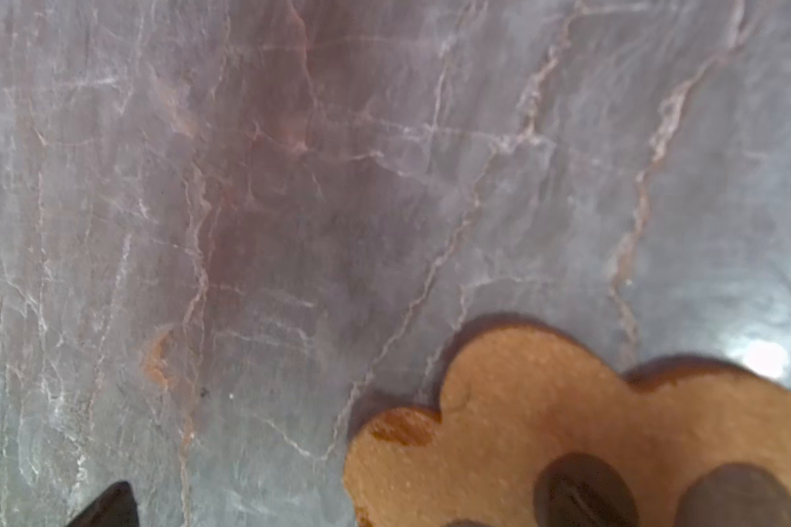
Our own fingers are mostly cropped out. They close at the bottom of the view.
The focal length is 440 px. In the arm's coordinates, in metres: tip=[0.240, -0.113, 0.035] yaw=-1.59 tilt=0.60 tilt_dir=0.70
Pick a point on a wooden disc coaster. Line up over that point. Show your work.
Wooden disc coaster: at (750, 489)
Spot straight below the gripper: (363, 469)
Offset right in the picture ≈ 0.077 m
Offset up in the picture ≈ 0.008 m (as if seen from straight overhead; perspective puts the point's pixel below the landing spot)
Picture right, in the arm's axes = (cos(yaw), sin(yaw)) = (cos(-1.59), sin(-1.59)) = (-0.019, -1.000)
Picture up, in the arm's axes = (-sin(yaw), cos(yaw)) = (1.000, -0.019)
Move = offset right × picture right + offset up × picture up = 0.077 × (-0.019, -1.000) + 0.008 × (1.000, -0.019) = (0.007, -0.077) m
New position = tip + move = (0.240, -0.113) + (0.007, -0.077) = (0.247, -0.190) m
Length of the move = √(0.007² + (-0.077)²) = 0.077 m
Lined up to begin with (within 0.02 m)? 0.077 ≥ 0.02, so no
